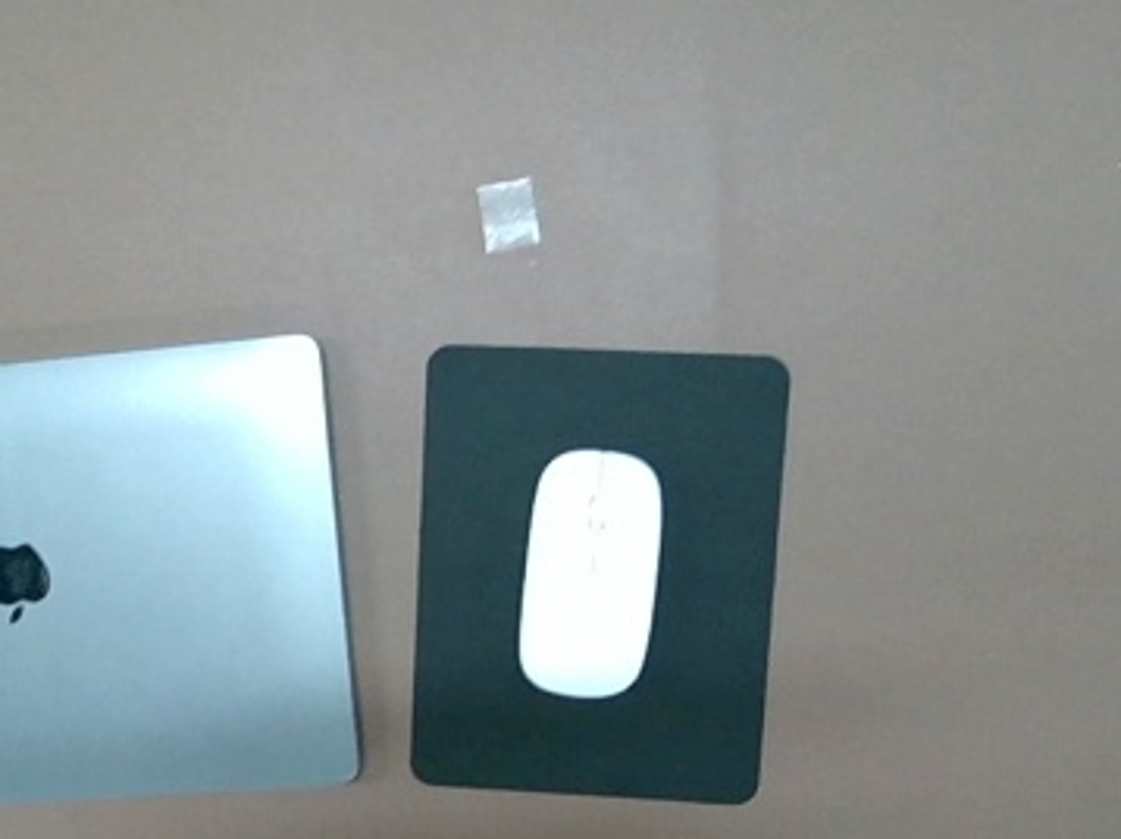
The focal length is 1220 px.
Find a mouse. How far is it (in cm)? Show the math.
Position in the image: (596, 514)
Edge pixels: (578, 695), (604, 452)
Size in the image = sqrt((604 - 578)^2 + (695 - 452)^2) = 244 px
Real size ≈ 11.2 cm
Distance = focal length * real size / size in the image = 1220 * 11.2 / 244 = 56.0 cm
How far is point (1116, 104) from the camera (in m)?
0.513
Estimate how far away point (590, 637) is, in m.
0.559
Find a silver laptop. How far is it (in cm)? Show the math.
Position in the image: (45, 577)
Edge pixels: (11, 363), (54, 800)
Size in the image = sqrt((54 - 11)^2 + (800 - 363)^2) = 439 px
Real size ≈ 20.9 cm
Distance = focal length * real size / size in the image = 1220 * 20.9 / 439 = 58.1 cm
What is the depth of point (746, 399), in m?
0.541
